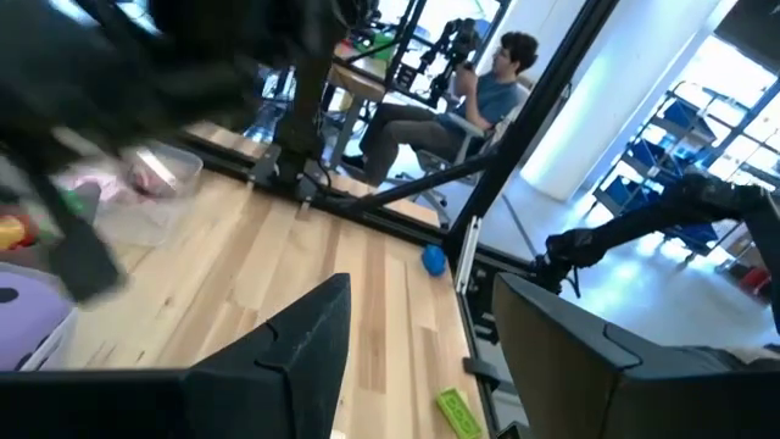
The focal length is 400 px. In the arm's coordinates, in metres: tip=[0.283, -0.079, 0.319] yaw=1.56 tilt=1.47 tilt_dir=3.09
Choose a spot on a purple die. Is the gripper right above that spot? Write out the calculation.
Purple die: at (33, 306)
Going straight down, the gripper lands: below the picture
Error right in the picture ≈ -0.216 m
Error up in the picture ≈ 0.156 m
Picture right, in the arm's axes = (cos(yaw), sin(yaw)) = (cos(1.56), sin(1.56)) = (0.011, 1.000)
Picture up, in the arm's axes = (-sin(yaw), cos(yaw)) = (-1.000, 0.011)
Move = error right × picture right + error up × picture up = -0.216 × (0.011, 1.000) + 0.156 × (-1.000, 0.011) = (-0.158, -0.214) m
Goal = tip + move = (0.283, -0.079) + (-0.158, -0.214) = (0.125, -0.293) m
Length of the move = √((-0.158)² + (-0.214)²) = 0.266 m
Lined up (within 0.02 m)? 0.266 ≥ 0.02, so no
